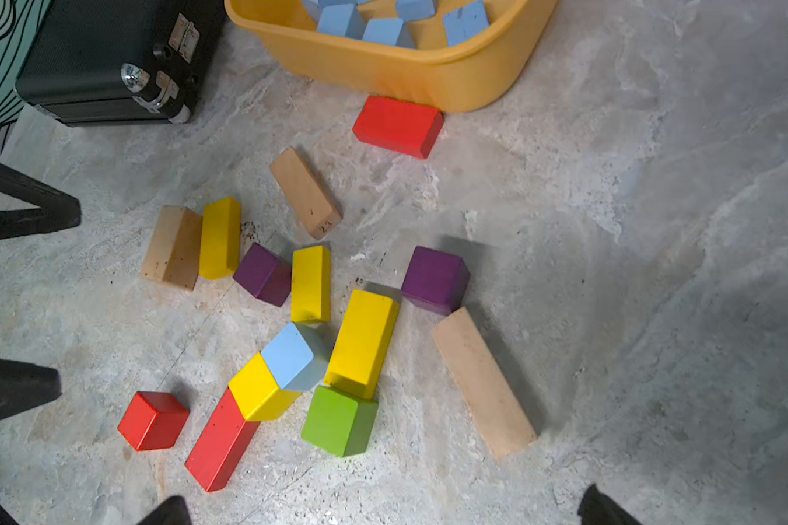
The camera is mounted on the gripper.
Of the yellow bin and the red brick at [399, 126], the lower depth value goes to the yellow bin.
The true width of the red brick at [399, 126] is 3 cm.
